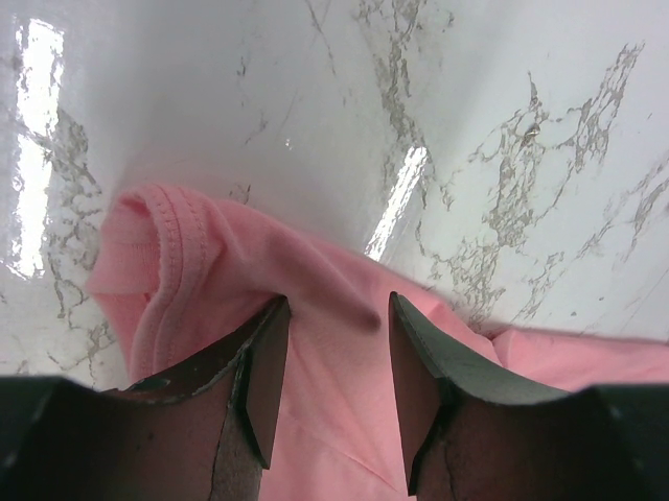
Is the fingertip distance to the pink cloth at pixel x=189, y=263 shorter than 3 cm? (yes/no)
no

